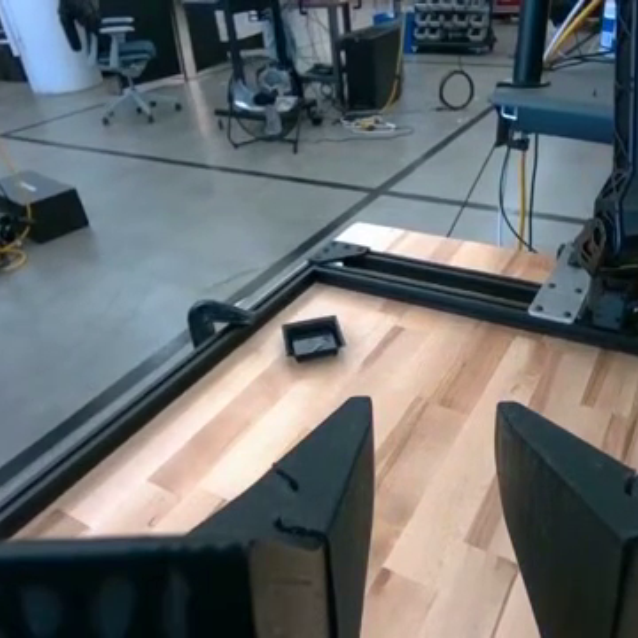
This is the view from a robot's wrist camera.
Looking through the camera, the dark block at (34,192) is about 10 feet away.
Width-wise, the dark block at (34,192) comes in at 1 foot.
